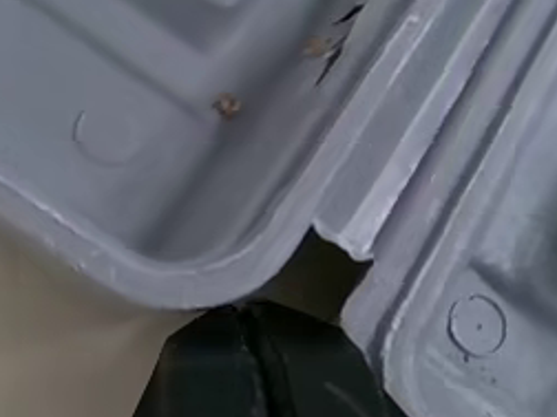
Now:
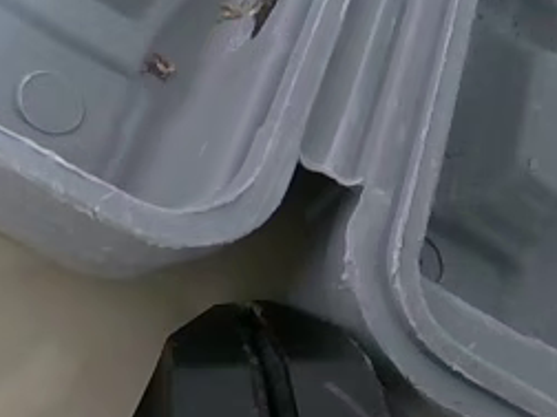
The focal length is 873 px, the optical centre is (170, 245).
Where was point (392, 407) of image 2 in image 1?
on the gripper
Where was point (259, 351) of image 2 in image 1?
on the gripper
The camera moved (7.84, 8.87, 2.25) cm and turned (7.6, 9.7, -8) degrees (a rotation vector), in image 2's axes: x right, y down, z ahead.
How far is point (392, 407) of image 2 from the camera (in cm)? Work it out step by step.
In image 1: it moves with the camera, so can't triangulate
Estimated depth ≈ 7.1 cm
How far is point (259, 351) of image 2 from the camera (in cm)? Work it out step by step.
In image 1: it moves with the camera, so can't triangulate
Estimated depth ≈ 7.7 cm
